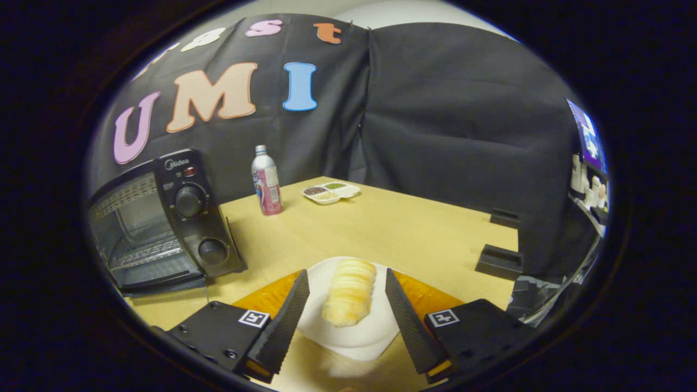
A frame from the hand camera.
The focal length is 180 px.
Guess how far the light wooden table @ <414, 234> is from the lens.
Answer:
about 29.6 cm
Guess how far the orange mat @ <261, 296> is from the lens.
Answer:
about 9.0 cm
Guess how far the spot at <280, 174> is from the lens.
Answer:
about 69.8 cm
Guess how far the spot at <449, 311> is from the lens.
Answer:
about 6.4 cm
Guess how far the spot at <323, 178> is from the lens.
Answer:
about 78.2 cm
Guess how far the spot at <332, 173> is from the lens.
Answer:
about 88.4 cm
